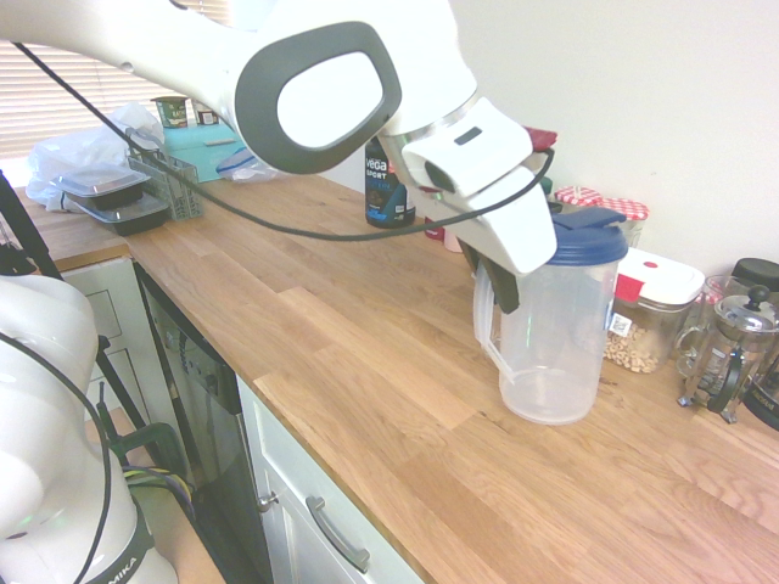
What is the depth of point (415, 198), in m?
0.50
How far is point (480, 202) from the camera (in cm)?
33.3
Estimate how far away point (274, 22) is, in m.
0.29
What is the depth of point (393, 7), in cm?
30.1
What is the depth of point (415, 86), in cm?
32.9
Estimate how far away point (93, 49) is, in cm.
33.1
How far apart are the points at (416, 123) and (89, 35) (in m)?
0.23
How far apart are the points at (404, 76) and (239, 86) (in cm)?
10.6
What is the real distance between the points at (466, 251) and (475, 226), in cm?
8.6
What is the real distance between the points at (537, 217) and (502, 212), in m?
0.03
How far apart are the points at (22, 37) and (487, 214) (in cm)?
31.3
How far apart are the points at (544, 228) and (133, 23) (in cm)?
32.6
